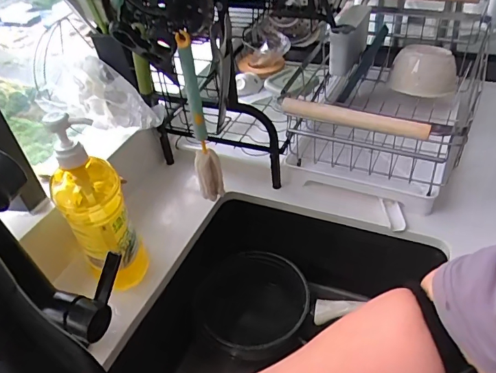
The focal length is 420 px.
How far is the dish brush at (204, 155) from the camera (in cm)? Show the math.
Opposite edges: (180, 30), (214, 200)
True size across the line of sight ≈ 24.9 cm
Apparent size = √((214 − 180)² + (200 − 30)²) = 173 px
Distance from the camera = focal length × true size / apparent size = 420 × 24.9 / 173 = 60.5 cm
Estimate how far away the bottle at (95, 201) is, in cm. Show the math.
Opposite edges: (46, 114), (137, 285)
True size across the line of sight ≈ 24.6 cm
Apparent size = √((137 − 46)² + (285 − 114)²) = 194 px
Distance from the camera = focal length × true size / apparent size = 420 × 24.6 / 194 = 53.3 cm
